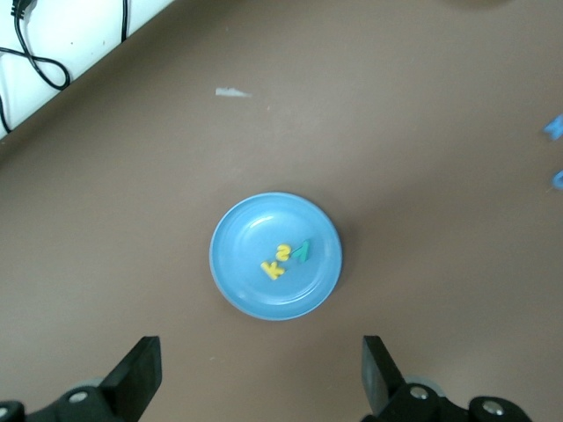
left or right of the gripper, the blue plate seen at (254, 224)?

Left

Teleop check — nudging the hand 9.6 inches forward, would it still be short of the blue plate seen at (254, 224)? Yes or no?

Yes

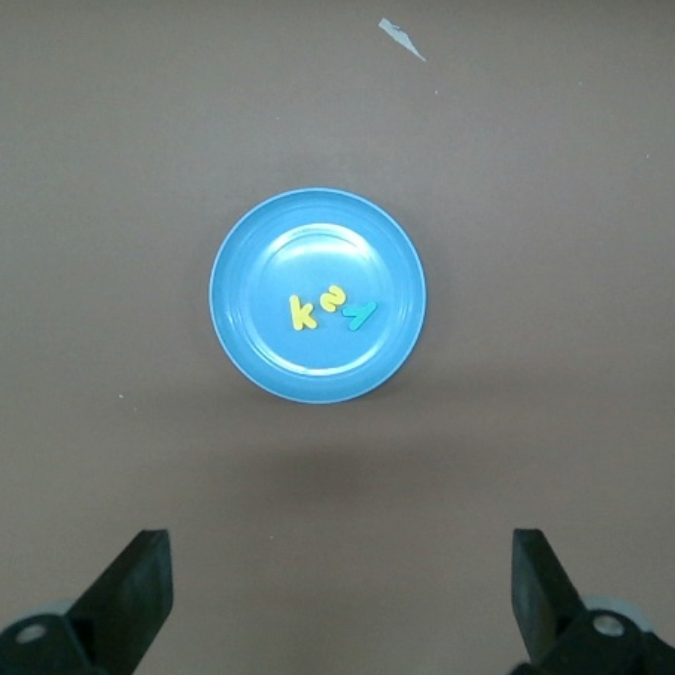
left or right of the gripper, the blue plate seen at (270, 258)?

Left

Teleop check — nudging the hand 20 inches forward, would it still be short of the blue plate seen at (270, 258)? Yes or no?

No

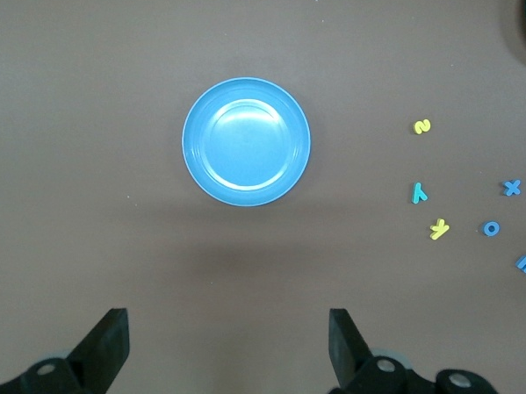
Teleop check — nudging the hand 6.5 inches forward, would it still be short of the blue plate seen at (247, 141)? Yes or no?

Yes

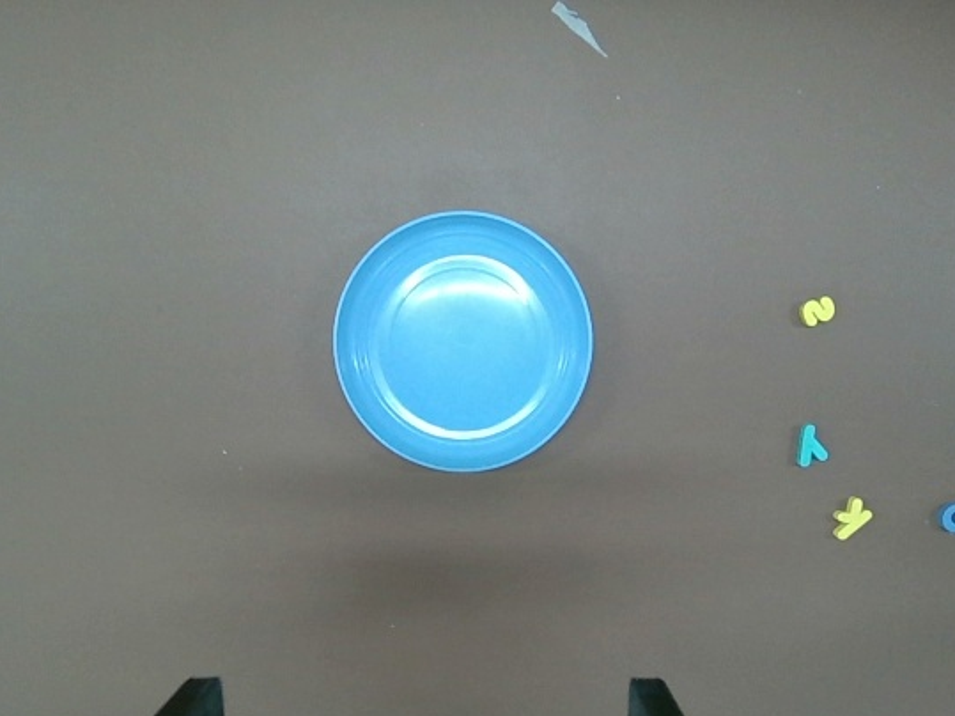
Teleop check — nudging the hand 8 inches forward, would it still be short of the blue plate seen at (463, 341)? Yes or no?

Yes

